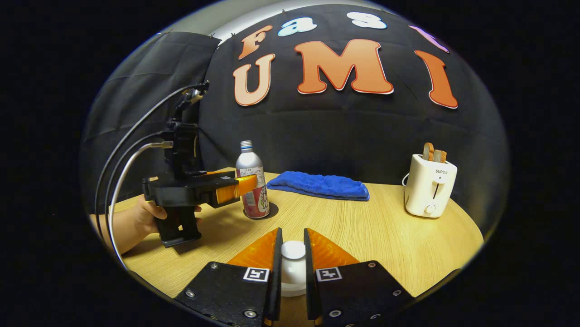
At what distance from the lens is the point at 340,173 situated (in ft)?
1.855

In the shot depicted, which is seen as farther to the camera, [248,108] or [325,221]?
[248,108]

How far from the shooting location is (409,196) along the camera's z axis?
29.2cm

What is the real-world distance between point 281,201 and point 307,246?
32.4cm

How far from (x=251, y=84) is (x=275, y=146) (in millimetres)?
393

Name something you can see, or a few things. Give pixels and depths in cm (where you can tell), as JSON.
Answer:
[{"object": "folded blue towel", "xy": [317, 185], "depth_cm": 47.3}, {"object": "white teacup lid", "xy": [293, 250], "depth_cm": 11.0}, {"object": "white toaster", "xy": [429, 190]}, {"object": "coaster", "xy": [273, 211], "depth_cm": 36.9}, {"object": "bottle", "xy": [256, 204], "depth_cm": 31.2}, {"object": "wooden table", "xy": [385, 236], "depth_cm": 22.4}]

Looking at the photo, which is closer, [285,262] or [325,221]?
[285,262]

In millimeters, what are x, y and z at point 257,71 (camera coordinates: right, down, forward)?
(-172, -547, 572)

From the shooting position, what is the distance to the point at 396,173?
0.449 m

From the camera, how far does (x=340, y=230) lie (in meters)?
0.271

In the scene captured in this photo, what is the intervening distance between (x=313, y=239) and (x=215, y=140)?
0.946m

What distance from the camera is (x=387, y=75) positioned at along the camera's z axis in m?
0.318

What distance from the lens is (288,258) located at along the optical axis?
10.0cm

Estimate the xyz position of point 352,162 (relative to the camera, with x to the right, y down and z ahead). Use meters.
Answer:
(0.237, -0.019, 0.524)

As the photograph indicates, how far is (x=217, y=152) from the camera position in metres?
0.875

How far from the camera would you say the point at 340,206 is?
15.14 inches

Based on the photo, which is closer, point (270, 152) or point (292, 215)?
point (292, 215)

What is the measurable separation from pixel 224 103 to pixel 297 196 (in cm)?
73.7
